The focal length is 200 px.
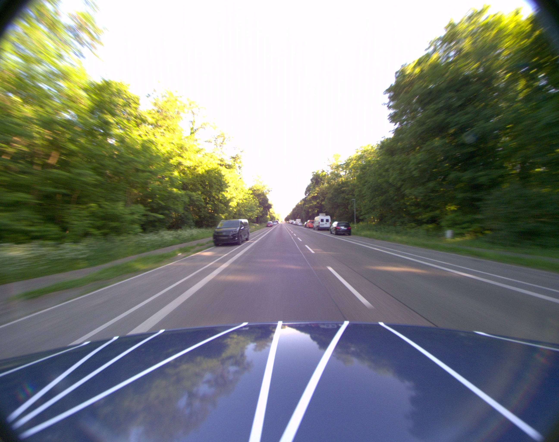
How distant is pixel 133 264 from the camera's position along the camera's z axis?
865cm

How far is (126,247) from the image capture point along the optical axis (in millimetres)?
11455

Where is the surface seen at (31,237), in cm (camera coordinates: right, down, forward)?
(-1091, 60, 860)

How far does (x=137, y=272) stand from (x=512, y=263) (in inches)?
560

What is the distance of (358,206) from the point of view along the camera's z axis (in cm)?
3242

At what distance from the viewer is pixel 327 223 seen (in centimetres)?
3249

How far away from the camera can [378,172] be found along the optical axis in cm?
2441

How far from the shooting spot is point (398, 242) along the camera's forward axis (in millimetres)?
14403

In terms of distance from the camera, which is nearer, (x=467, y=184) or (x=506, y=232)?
(x=506, y=232)

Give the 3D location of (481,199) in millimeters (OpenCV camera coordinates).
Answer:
(14792, -1739, 14446)

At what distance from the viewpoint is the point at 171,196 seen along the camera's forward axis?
19756 mm

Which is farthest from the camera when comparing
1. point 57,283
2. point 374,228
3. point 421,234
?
point 374,228

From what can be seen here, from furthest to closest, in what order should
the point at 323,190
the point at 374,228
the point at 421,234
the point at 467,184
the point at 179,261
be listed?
1. the point at 323,190
2. the point at 374,228
3. the point at 421,234
4. the point at 467,184
5. the point at 179,261

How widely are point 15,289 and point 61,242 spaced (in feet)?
14.9

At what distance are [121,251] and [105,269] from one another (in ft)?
8.13

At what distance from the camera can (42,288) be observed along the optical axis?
618cm

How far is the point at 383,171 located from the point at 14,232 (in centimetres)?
2844

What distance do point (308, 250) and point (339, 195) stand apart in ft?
111

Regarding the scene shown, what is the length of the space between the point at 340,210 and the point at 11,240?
39689 mm

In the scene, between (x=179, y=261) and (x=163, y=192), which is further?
(x=163, y=192)

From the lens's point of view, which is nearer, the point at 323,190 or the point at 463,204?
the point at 463,204

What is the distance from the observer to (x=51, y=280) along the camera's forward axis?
6948 millimetres

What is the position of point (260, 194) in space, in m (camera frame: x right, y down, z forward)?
(-7.98, -11.33, 77.10)
